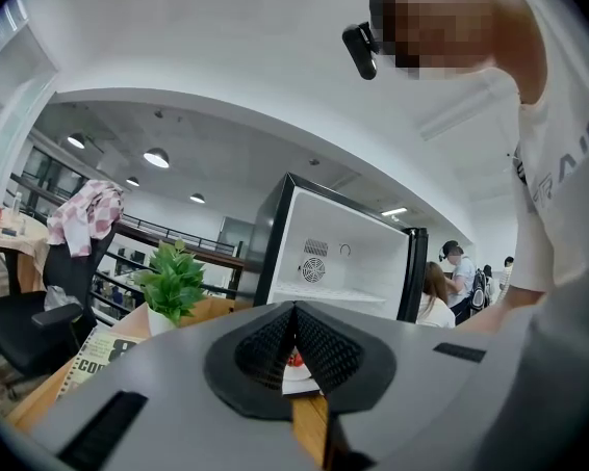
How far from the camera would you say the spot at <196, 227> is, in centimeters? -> Around 499.6 cm.
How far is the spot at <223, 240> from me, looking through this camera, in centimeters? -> The depth is 523.3 cm.
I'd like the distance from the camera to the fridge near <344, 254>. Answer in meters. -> Its depth is about 0.571 m.
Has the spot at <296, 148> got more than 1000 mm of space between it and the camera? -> yes
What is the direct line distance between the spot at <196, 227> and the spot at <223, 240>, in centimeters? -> Best guess: 109.2 cm.
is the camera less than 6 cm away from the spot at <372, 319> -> no
